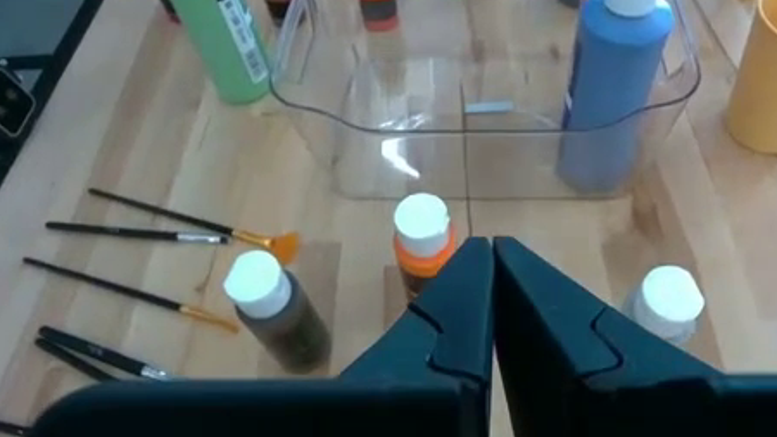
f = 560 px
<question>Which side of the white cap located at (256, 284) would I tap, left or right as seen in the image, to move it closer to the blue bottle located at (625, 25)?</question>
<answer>left</answer>
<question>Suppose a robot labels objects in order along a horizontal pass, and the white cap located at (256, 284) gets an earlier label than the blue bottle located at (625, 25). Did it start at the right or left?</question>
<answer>left</answer>
